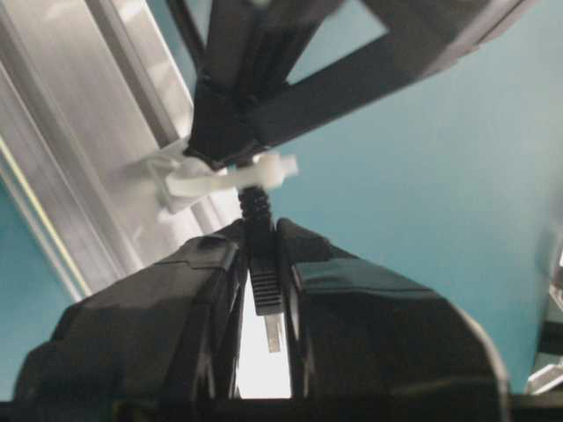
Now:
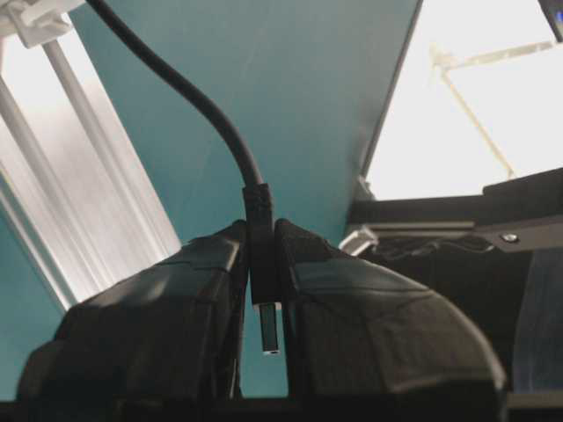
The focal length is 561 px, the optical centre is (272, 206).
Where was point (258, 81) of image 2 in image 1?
[433, 185]
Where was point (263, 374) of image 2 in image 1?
out of view
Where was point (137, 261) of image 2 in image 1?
out of view
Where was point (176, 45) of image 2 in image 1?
[339, 155]
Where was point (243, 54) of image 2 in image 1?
[416, 154]
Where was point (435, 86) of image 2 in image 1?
out of view
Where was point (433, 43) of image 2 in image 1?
out of view
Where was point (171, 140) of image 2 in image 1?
hidden
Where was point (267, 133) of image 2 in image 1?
[444, 249]
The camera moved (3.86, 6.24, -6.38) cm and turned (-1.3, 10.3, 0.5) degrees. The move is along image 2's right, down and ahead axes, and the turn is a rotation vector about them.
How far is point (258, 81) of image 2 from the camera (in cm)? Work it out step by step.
Match in image 1: (433, 185)
Lens distortion: small
Corrected for the turn = (433, 185) rotated by (1.3, -10.3, -0.5) degrees = (328, 172)
Disparity in y = 172 − 81 = 91 px
Pixels from centre = 172 − 206 = -34 px
Depth = (focal length × move down − pixels from centre × move ahead) / disparity = (561 × 6.24 − (-34) × (-6.38)) / 91 = (3500.64 − 216.92) / 91 = 3283.72 / 91 = 36.1 cm
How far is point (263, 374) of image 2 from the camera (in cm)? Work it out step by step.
Match in image 1: out of view, so can't triangulate
Estimated depth ≈ 35.3 cm
